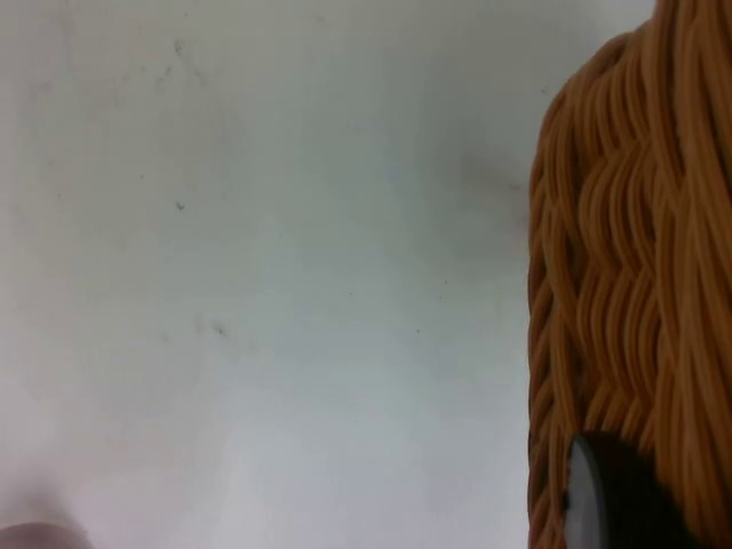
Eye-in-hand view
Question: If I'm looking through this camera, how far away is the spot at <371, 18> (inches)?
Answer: 14.3 inches

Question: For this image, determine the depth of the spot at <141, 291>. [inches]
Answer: 12.2 inches

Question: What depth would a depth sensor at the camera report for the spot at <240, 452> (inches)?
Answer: 13.0 inches

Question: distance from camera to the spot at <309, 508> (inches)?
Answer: 13.7 inches

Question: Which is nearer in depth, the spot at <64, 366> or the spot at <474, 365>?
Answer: the spot at <64, 366>

